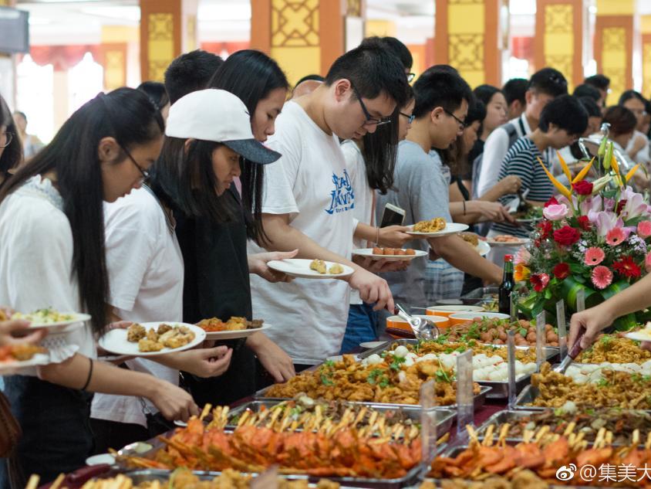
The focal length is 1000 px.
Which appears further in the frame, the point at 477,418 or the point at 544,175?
the point at 544,175

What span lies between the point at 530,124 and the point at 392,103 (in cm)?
295

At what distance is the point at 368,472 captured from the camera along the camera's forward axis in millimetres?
1542

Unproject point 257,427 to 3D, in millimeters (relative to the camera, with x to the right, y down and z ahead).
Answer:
(-122, 326, 1781)

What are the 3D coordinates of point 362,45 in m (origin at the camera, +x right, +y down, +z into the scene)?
(0.10, -0.55, 2.77)

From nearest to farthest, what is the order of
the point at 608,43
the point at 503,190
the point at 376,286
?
the point at 376,286 → the point at 503,190 → the point at 608,43

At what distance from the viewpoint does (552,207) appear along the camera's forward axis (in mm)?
2890

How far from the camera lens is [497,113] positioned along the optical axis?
6056mm

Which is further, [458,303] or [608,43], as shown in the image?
[608,43]

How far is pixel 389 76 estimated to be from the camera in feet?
8.78

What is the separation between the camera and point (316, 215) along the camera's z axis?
2750mm

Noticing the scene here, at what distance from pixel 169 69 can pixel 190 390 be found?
1.07 m

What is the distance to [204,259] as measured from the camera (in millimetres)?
2198

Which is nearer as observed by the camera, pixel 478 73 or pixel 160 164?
pixel 160 164

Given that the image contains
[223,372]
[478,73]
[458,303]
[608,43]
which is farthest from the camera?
[608,43]

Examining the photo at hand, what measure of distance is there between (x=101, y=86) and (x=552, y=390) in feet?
59.1

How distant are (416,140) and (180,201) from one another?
1698mm

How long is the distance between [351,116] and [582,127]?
7.95 ft

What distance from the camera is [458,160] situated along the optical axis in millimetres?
4284

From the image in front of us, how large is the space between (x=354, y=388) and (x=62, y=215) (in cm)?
74

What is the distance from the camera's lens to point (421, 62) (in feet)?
63.7

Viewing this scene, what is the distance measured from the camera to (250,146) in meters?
2.14

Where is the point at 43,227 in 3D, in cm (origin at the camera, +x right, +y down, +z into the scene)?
(-46, -3, 164)
